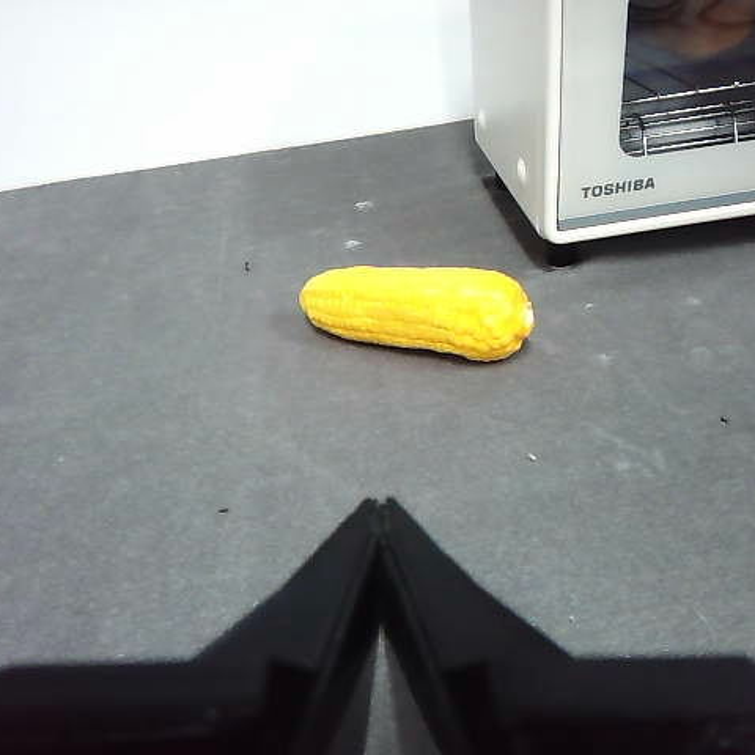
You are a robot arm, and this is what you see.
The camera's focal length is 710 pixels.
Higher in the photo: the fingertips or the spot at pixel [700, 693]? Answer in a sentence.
The fingertips are higher in the photo.
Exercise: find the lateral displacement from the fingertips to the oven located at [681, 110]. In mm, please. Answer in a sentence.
The left-right offset of the oven located at [681, 110] with respect to the end effector is 157 mm to the right.
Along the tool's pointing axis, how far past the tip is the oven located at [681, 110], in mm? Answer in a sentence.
The axial distance from the jaws to the oven located at [681, 110] is 295 mm.
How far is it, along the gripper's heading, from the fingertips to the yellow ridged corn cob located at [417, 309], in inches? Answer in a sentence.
The yellow ridged corn cob located at [417, 309] lies ahead of the gripper tips, along the gripper axis, by 9.5 in.
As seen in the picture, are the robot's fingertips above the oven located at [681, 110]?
No.
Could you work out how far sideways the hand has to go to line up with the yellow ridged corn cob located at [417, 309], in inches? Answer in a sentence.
The left/right gap between the gripper fingers and the yellow ridged corn cob located at [417, 309] measures 0.7 in to the right.
